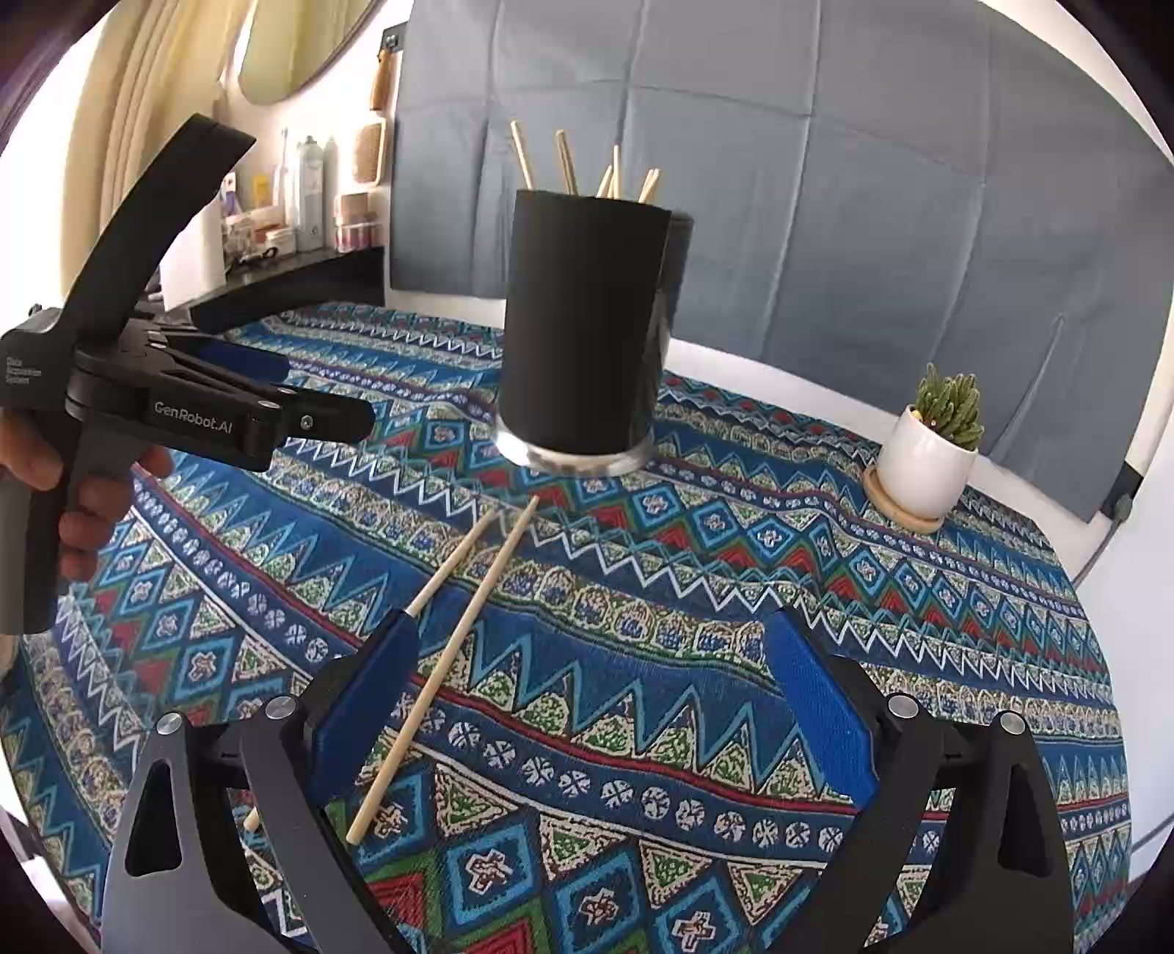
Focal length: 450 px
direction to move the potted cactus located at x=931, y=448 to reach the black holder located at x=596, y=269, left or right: left
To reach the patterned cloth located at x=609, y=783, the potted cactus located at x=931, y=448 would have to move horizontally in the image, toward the left.
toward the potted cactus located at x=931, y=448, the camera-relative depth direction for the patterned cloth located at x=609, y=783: farther
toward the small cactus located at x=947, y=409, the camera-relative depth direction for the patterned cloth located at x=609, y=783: farther
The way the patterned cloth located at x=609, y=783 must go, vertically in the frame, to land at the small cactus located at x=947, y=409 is up.
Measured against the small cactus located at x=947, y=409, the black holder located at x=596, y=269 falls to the left in the image.
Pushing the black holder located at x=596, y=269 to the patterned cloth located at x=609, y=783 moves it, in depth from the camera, closer
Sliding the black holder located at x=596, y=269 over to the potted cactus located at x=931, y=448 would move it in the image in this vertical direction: down.
